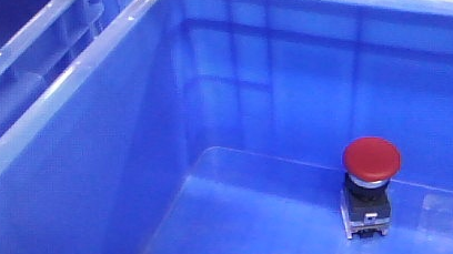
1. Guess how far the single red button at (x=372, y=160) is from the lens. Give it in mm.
350 mm.
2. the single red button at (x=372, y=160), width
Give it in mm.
37 mm.
